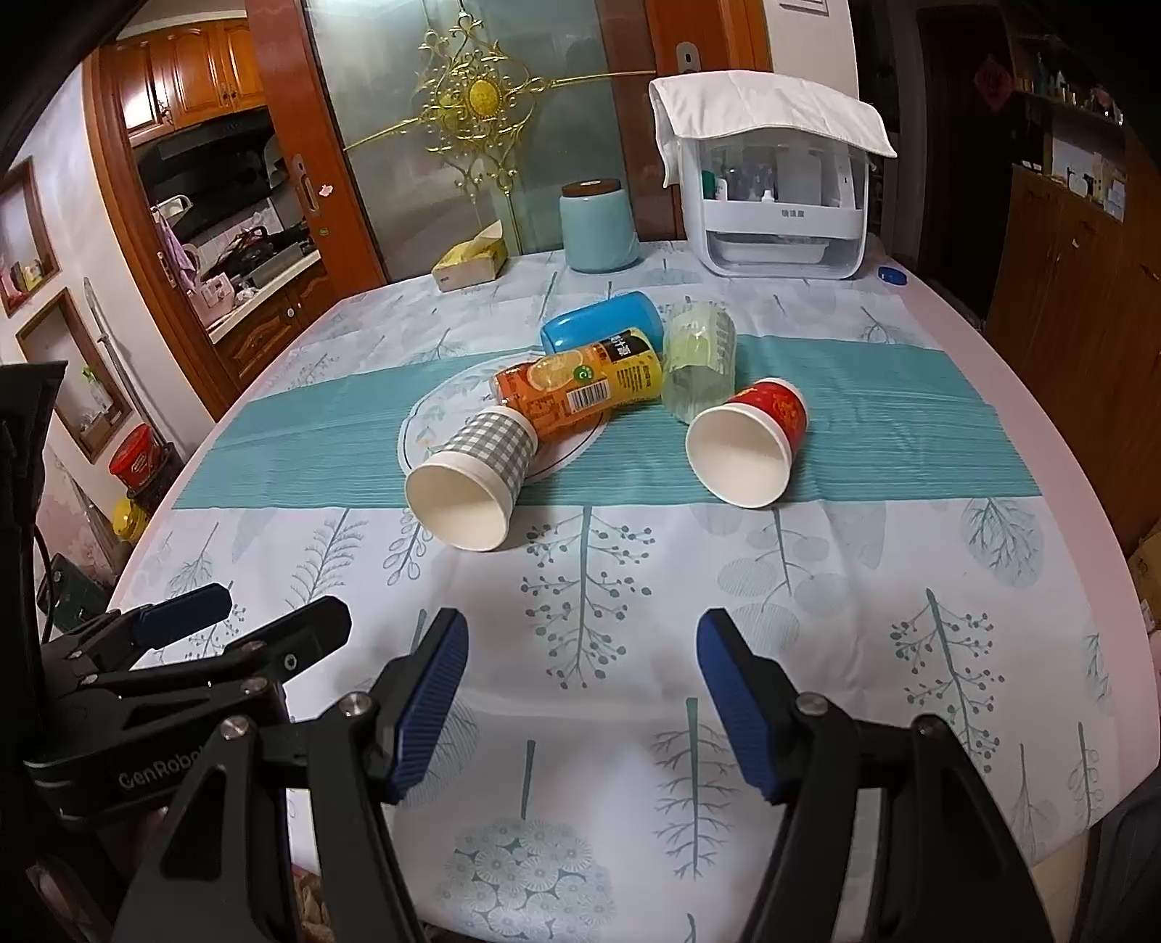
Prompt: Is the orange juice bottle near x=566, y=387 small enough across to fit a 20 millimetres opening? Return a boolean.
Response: False

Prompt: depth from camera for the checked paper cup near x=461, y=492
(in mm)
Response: 272 millimetres.

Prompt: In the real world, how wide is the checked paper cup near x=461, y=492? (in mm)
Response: 60 millimetres.

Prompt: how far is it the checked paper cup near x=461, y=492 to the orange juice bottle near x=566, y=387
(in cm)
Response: 11 centimetres.

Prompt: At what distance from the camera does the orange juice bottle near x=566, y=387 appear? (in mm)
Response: 317 millimetres.

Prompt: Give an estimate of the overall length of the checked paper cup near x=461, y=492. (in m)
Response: 0.10 metres.

